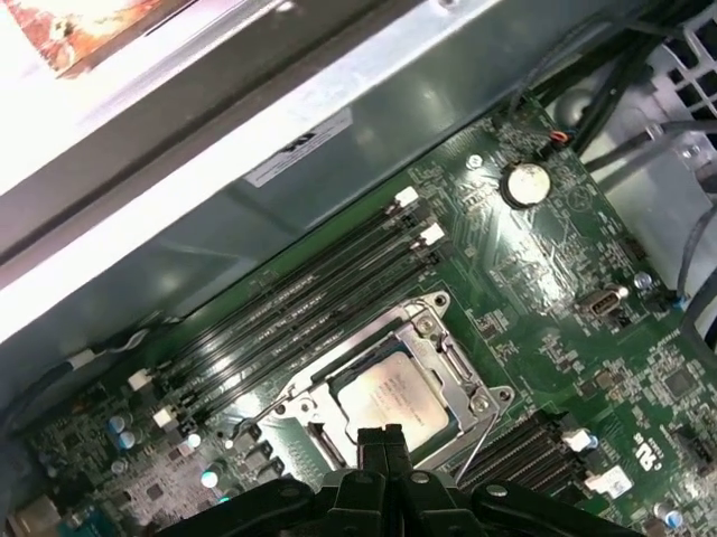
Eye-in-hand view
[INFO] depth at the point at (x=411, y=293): 22 cm.
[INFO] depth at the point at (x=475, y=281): 22 cm.
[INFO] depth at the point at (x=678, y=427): 22 cm.
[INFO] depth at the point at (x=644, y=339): 22 cm.
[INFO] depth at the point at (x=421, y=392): 21 cm.
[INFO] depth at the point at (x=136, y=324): 18 cm.
